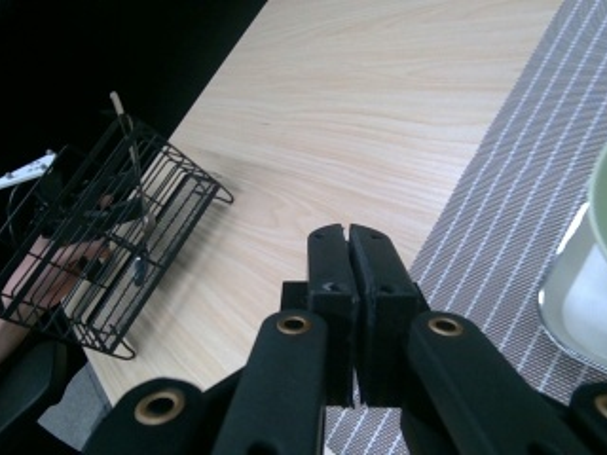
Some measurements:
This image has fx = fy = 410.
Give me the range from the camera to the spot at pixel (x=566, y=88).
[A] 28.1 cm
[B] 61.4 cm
A
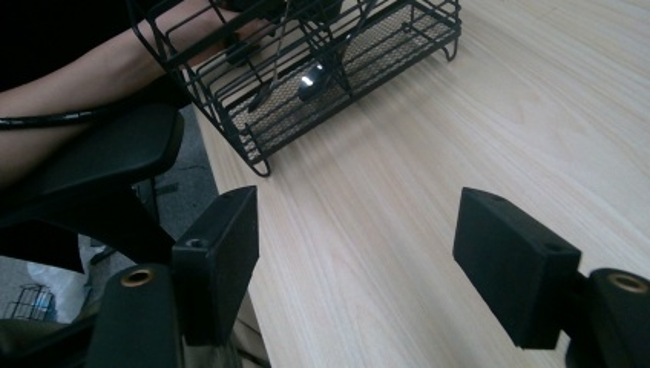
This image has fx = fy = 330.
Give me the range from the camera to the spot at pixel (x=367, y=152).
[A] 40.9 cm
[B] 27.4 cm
B
